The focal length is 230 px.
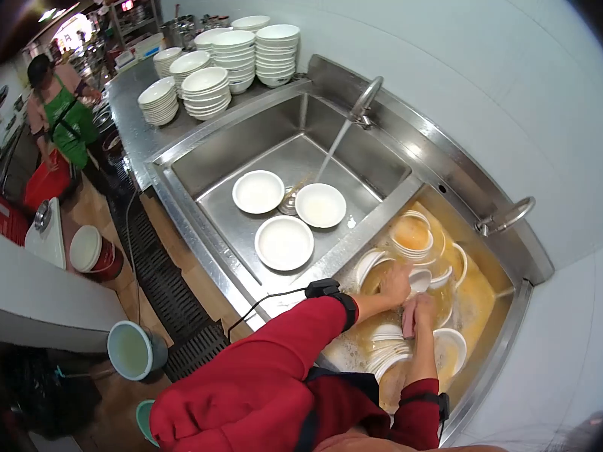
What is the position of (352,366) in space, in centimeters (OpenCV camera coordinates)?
(12.8, 35.0, 49.1)

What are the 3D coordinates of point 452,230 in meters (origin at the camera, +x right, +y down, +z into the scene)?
(0.532, 0.010, 0.691)

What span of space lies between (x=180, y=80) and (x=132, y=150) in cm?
34.4

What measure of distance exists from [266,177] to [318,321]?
1.945 ft

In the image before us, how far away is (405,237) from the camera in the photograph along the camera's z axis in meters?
0.668

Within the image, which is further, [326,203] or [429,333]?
[326,203]

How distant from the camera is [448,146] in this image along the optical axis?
0.589m

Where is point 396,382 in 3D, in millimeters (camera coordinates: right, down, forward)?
(263, 429, 489)

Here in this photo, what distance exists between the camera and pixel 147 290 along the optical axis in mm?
1242

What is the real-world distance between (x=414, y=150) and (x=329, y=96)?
0.425 meters

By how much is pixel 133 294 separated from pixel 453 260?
1.779m

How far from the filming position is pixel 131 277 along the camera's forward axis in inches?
49.30

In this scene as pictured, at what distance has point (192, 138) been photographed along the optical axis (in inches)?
24.97

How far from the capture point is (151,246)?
4.487 ft

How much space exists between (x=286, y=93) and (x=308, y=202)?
0.448 metres

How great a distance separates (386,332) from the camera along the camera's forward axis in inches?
21.17

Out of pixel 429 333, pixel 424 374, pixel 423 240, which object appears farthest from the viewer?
pixel 423 240

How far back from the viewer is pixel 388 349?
50.9 cm

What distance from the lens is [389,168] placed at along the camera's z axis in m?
0.767

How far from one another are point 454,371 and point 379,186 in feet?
2.368

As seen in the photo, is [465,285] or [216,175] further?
[216,175]

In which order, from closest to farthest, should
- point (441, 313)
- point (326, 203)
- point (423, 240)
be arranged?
point (441, 313) < point (423, 240) < point (326, 203)

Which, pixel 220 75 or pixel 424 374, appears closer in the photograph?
pixel 424 374
